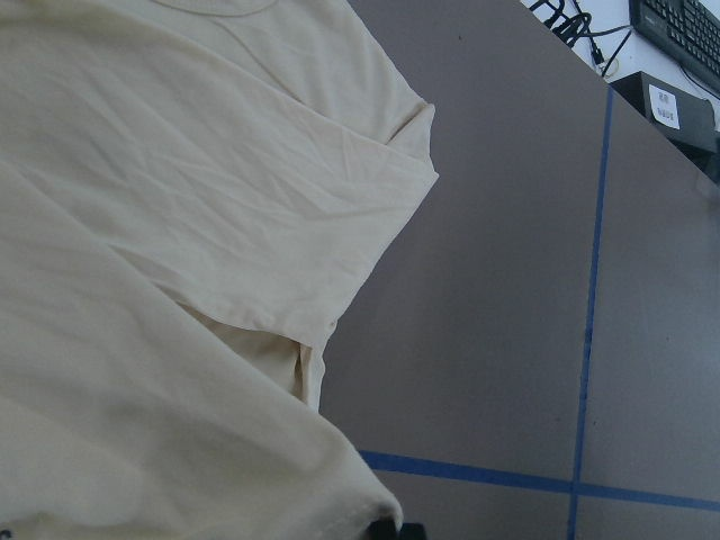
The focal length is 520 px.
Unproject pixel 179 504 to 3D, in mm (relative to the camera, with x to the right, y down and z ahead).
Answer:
(-81, 103, 233)

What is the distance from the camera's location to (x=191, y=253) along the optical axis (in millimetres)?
260

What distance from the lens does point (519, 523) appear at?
0.396 m

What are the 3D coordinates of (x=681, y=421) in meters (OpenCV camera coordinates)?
(0.350, 0.162, 0.569)

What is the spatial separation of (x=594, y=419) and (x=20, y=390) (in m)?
0.441

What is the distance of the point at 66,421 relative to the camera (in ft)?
0.732

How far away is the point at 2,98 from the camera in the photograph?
0.224m

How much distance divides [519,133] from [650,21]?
582 mm

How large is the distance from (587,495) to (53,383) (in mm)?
426

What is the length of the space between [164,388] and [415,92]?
10.38 inches

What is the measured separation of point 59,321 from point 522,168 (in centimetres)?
36.2

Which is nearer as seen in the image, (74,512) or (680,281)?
(74,512)

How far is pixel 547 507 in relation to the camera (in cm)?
41.7

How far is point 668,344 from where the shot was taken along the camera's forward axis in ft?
1.868

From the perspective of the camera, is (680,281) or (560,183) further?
(680,281)

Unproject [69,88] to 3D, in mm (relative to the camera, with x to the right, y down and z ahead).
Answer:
(-134, -85, 241)

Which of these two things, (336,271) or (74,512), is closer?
(74,512)

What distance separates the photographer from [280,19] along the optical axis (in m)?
0.314

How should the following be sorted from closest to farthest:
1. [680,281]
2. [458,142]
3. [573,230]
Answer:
[458,142] < [573,230] < [680,281]

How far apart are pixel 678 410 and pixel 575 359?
0.204 meters

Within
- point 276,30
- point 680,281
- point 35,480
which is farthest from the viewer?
point 680,281

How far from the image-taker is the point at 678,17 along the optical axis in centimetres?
89.9

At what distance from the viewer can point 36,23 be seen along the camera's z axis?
236 millimetres
